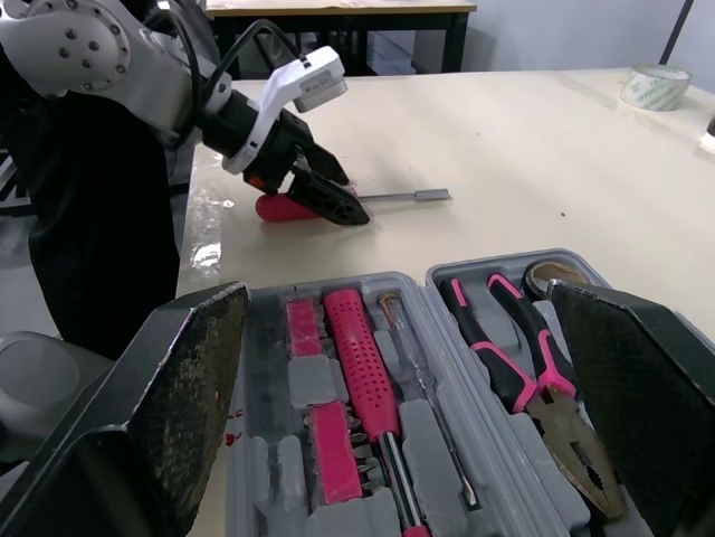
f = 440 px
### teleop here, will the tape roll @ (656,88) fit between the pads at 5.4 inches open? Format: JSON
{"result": true}

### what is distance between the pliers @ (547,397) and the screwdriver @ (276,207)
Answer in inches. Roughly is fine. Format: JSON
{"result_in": 10}

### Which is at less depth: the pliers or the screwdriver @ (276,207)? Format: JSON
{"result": "pliers"}

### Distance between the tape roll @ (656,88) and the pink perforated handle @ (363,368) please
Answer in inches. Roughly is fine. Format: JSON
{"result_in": 26}

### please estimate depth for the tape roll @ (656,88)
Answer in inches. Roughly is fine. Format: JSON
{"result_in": 25}

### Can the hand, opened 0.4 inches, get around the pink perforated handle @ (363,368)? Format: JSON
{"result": false}

